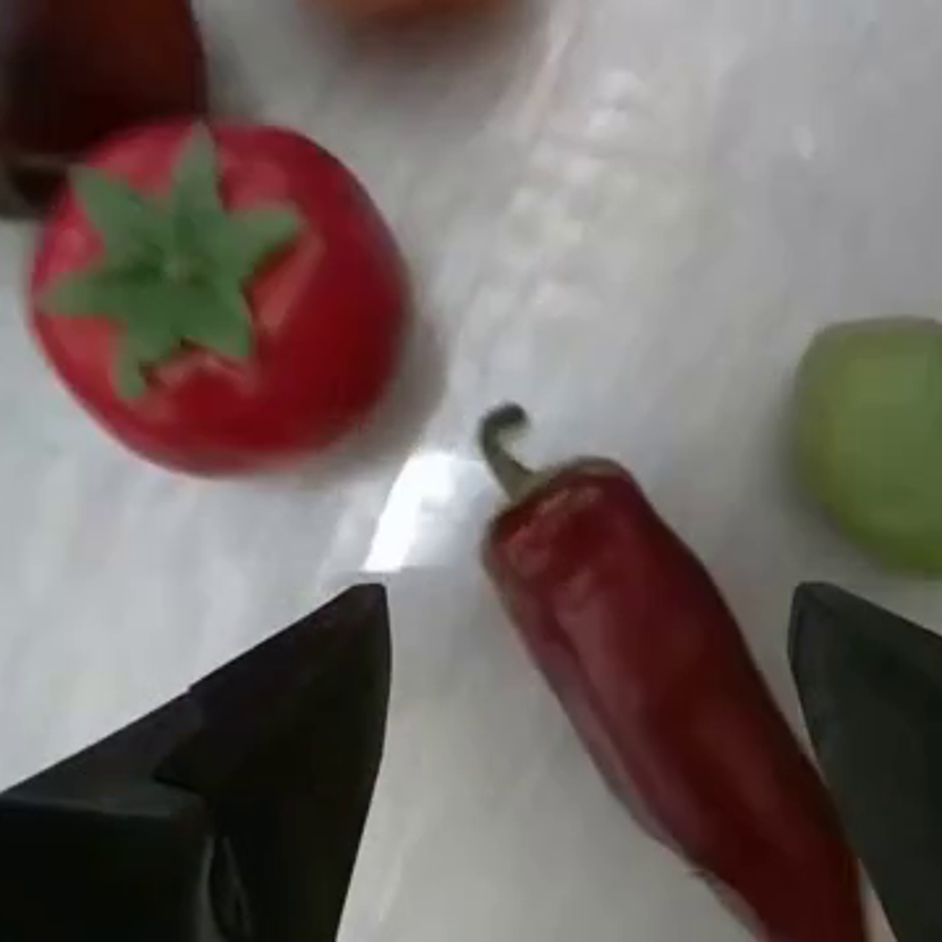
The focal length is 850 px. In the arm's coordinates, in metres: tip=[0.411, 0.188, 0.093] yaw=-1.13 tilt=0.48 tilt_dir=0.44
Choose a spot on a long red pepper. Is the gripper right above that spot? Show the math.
Long red pepper: at (650, 652)
Spot straight below the gripper: (565, 615)
Gap right in the image: about 0.017 m
Gap up in the image: about -0.007 m
Image right, in the arm's axes = (cos(yaw), sin(yaw)) = (cos(-1.13), sin(-1.13)) = (0.427, -0.904)
Image up, in the arm's axes = (-sin(yaw), cos(yaw)) = (0.904, 0.427)
Move = gap right * image right + gap up * image up = 0.017 * (0.427, -0.904) + (-0.007) * (0.904, 0.427) = (0.001, -0.018) m
Goal = tip + move = (0.411, 0.188) + (0.001, -0.018) = (0.412, 0.170) m
Length of the move = sqrt(0.001^2 + (-0.018)^2) = 0.018 m
Lined up (within 0.02 m)? 0.018 < 0.02, so yes
